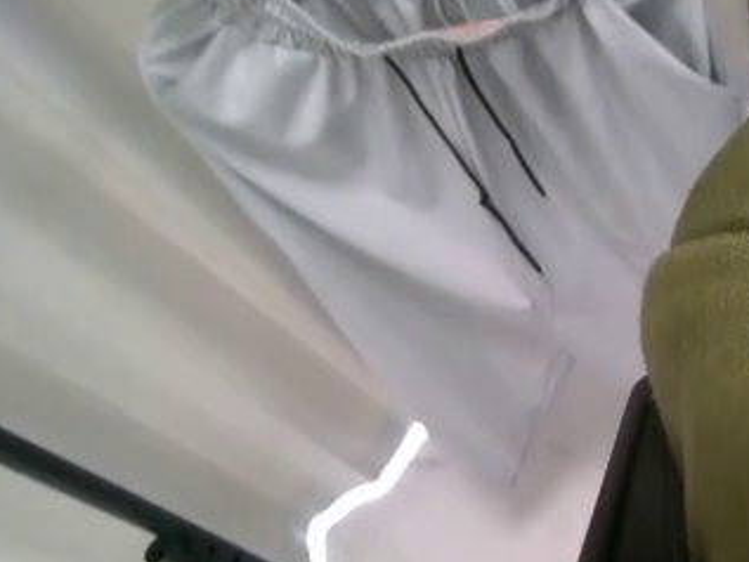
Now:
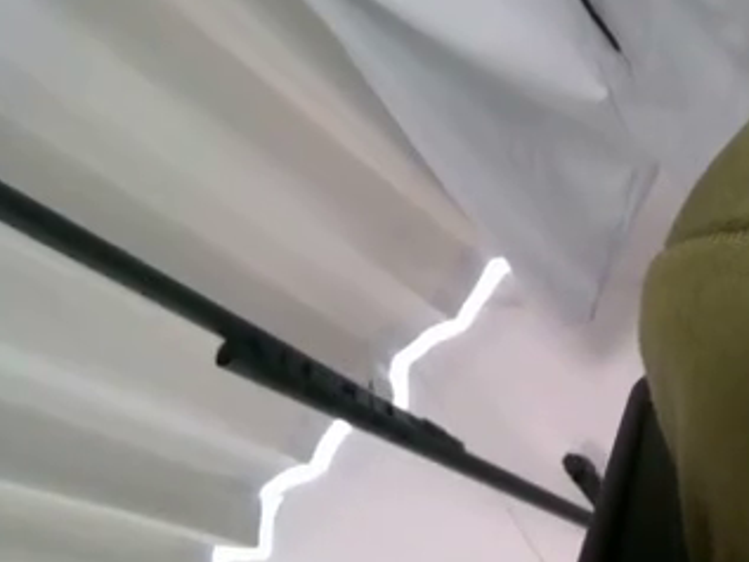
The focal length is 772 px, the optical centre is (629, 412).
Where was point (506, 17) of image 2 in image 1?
[441, 242]
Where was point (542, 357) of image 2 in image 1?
[462, 520]
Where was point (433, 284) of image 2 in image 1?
[355, 449]
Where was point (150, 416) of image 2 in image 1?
out of view
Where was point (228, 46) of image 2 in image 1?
[167, 233]
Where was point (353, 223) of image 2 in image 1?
[277, 392]
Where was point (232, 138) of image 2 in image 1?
[163, 315]
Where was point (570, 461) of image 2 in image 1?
out of view
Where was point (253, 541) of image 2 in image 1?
out of view
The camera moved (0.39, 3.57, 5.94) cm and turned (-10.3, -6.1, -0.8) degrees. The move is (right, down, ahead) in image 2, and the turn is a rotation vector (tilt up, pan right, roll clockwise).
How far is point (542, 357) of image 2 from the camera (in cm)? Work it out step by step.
Same point in image 1: (462, 520)
Lens distortion: small
Without the rotation = (462, 520) rotated by (10.3, 6.1, 0.8) degrees = (547, 378)
Disparity in y = 378 - 357 = 21 px
Pixels from centre = 378 - 412 = -34 px
Depth = (focal length * move down - pixels from centre * move ahead) / disparity = (772 * 3.57 - (-34) * 5.94) / 21 = (2756.04 - (-201.96)) / 21 = 2958 / 21 = 140.9 cm
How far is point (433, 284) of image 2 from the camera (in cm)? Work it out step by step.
Same point in image 1: (355, 449)
Lens distortion: small
Without the rotation = (355, 449) rotated by (10.3, 6.1, 0.8) degrees = (443, 307)
Disparity in y = 307 - 284 = 23 px
Pixels from centre = 307 - 412 = -105 px
Depth = (focal length * move down - pixels from centre * move ahead) / disparity = (772 * 3.57 - (-105) * 5.94) / 23 = (2756.04 - (-623.7)) / 23 = 3379.74 / 23 = 146.9 cm
